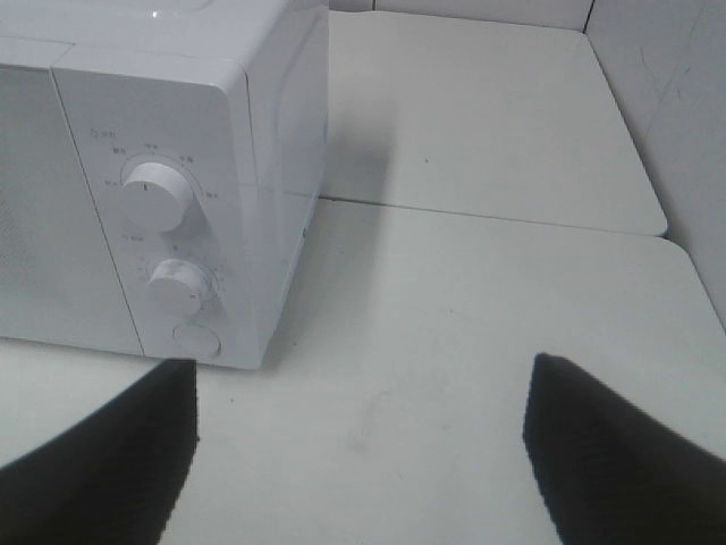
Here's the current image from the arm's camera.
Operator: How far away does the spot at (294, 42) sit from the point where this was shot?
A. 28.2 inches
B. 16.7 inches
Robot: B
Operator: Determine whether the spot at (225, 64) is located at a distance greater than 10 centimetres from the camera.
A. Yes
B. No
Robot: A
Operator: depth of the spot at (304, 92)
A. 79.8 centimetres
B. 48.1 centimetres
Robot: B
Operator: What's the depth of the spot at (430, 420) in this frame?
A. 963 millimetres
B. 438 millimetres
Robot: B
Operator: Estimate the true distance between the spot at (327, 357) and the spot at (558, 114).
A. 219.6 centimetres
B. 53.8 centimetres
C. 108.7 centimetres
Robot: B
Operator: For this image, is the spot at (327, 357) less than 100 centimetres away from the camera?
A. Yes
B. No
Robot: A
